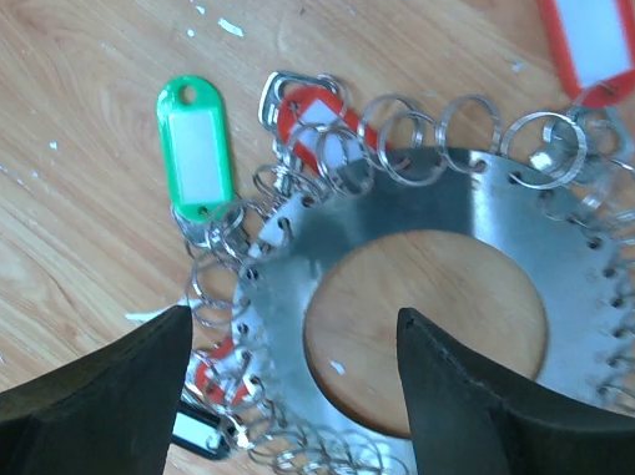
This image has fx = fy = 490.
1. From the wrist camera's view, which side of the red tag located at (584,0) faces away from the gripper: right or left?
Right.
2. Suppose the red tag located at (584,0) is slid to the left in the camera's view while the gripper stays still. Relative to the gripper, is the red tag located at (584,0) moving toward it or away from it?
Toward it.
3. Using clock directions with 12 straight ahead, is the green tag located at (190,112) nearer 9 o'clock or 3 o'clock for someone in front of the camera facing it?
3 o'clock.
4. Reading the picture downward from its upper edge, which comes last, the red tag located at (584,0) or the green tag located at (190,112)?
The green tag.
